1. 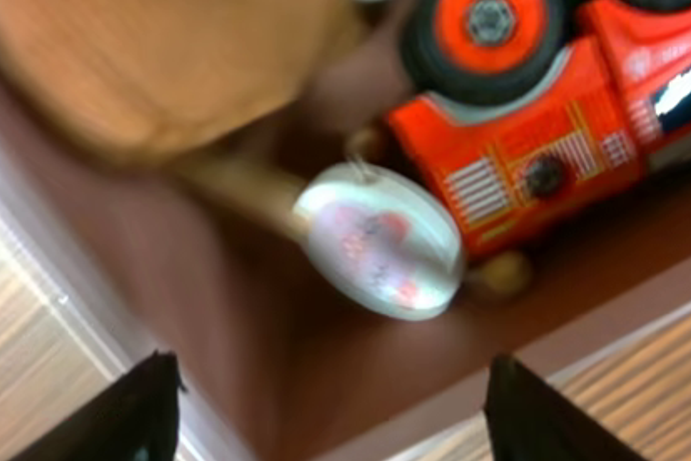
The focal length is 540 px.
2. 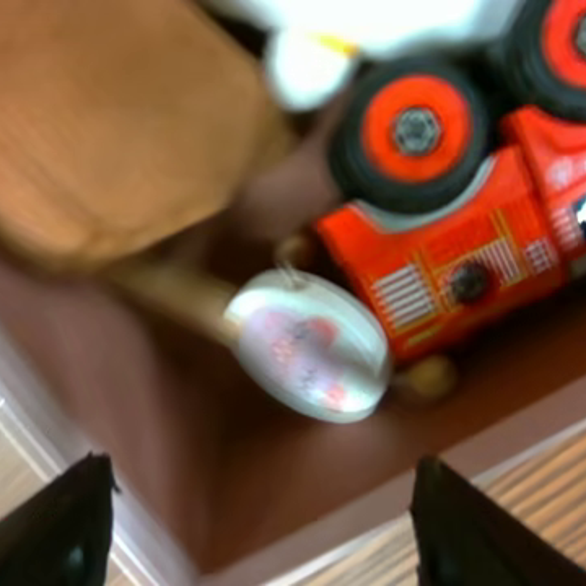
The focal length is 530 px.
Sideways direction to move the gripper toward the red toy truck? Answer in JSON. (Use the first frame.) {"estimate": "right"}
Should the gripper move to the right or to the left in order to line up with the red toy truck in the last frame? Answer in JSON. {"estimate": "right"}
